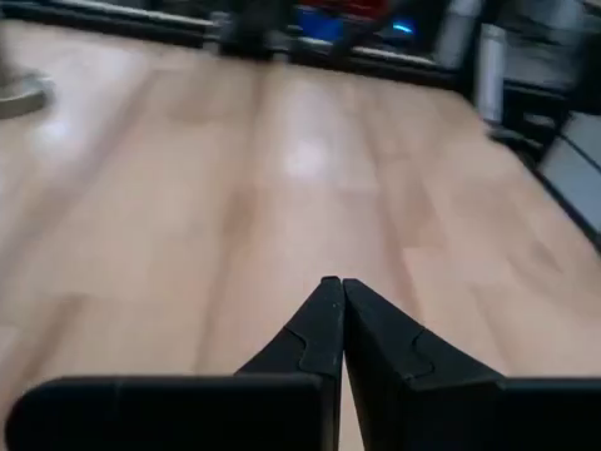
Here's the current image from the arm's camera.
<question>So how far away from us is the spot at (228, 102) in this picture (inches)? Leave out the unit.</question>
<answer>19.4</answer>
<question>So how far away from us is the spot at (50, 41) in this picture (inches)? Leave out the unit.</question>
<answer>22.3</answer>
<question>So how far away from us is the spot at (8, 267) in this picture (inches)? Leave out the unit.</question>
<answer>9.7</answer>
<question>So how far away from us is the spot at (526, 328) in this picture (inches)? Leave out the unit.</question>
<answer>10.6</answer>
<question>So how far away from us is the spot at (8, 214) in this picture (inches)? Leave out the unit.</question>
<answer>11.1</answer>
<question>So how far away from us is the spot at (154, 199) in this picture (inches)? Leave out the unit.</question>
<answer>12.6</answer>
